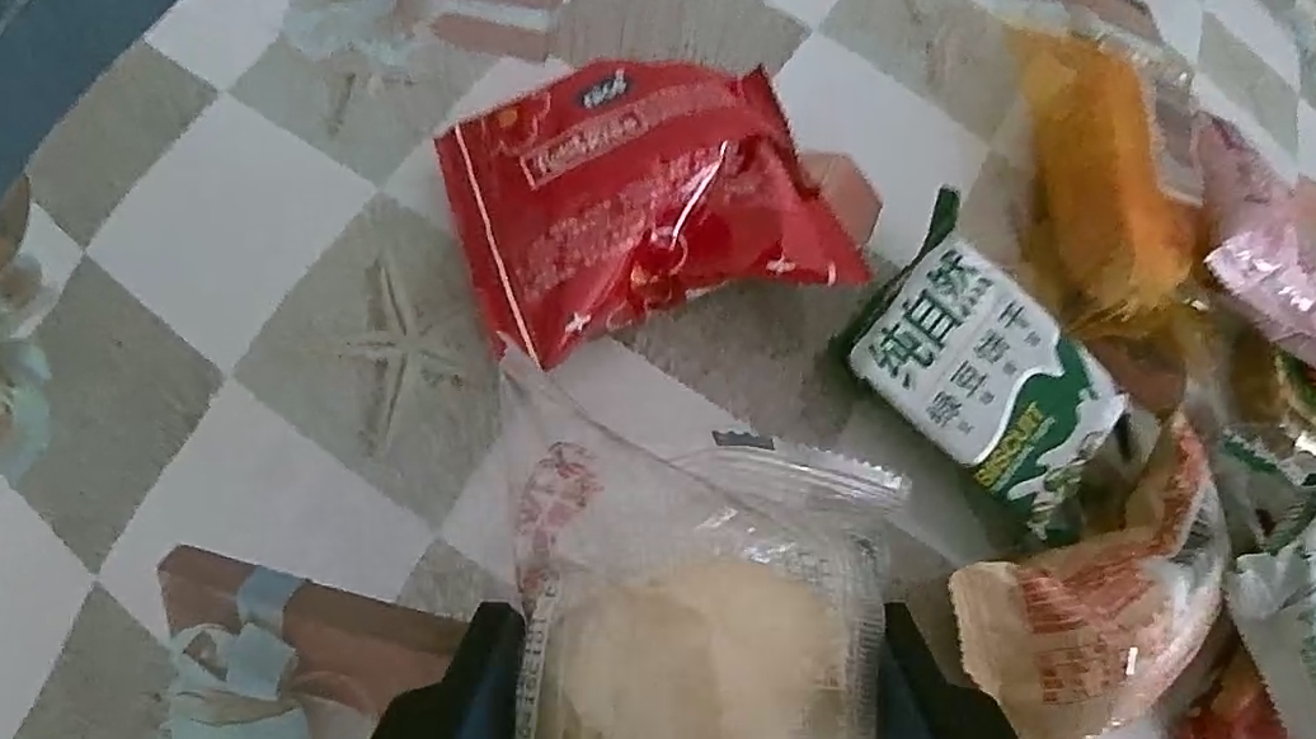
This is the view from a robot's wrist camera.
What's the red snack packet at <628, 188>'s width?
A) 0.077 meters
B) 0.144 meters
A
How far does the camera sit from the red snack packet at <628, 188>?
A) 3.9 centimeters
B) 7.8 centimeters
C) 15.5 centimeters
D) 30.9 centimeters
C
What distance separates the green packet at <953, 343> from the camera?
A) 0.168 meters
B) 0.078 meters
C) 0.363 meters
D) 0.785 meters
A
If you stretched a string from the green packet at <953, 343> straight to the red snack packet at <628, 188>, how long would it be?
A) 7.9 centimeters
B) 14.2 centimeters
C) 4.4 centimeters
A
